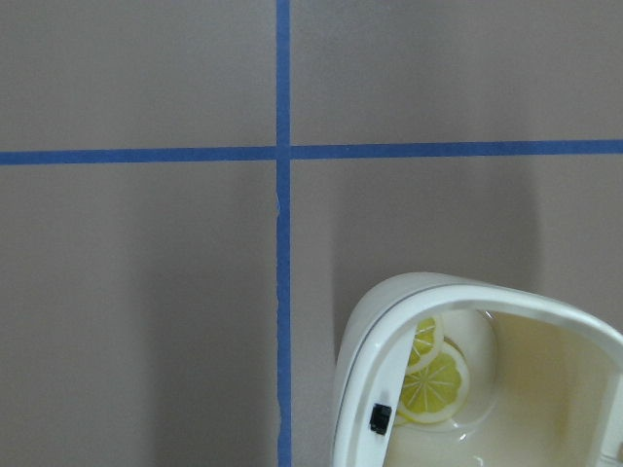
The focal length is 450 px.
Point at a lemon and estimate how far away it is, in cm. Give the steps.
Pixel: (433, 394)
Opposite edges: (404, 417), (465, 363)
Size in the image = sqrt((465 - 404)^2 + (417 - 363)^2) = 81 px
Physical size ≈ 5.7 cm
Distance = focal length * physical size / size in the image = 450 * 5.7 / 81 = 31.7 cm
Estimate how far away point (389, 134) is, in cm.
32.7
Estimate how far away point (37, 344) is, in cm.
33.6
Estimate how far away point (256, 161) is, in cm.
33.0
